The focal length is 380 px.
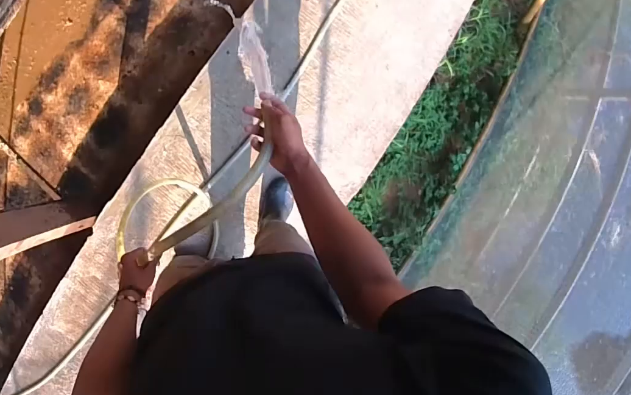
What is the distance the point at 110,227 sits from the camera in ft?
4.25

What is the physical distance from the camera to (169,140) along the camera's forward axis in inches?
51.61

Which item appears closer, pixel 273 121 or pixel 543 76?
pixel 273 121

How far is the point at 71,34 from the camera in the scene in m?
1.63

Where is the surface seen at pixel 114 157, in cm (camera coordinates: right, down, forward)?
(-99.9, -18.3, 167.5)

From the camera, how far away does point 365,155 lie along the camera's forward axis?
4.795ft

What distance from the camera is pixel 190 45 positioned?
1664mm

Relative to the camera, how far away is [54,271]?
5.540 ft

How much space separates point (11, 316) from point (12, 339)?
0.16 metres

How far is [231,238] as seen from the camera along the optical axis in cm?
138.6

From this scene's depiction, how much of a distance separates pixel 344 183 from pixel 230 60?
0.64 metres

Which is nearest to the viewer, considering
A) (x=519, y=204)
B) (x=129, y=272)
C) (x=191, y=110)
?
(x=129, y=272)

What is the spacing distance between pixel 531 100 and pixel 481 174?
0.54m

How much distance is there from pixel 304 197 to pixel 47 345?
64.40 inches

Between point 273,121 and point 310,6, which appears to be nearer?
point 273,121

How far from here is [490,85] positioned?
2.16m

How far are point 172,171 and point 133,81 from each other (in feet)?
2.35

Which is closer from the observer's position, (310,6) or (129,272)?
(129,272)

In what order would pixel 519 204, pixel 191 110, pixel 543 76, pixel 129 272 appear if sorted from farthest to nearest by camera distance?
1. pixel 519 204
2. pixel 543 76
3. pixel 191 110
4. pixel 129 272

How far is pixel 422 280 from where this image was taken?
5.877 ft

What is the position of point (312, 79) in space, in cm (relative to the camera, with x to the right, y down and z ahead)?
(-0.4, -44.2, 137.3)

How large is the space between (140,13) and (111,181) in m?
0.92

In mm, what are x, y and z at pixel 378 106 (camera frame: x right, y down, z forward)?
(256, -348, 1438)
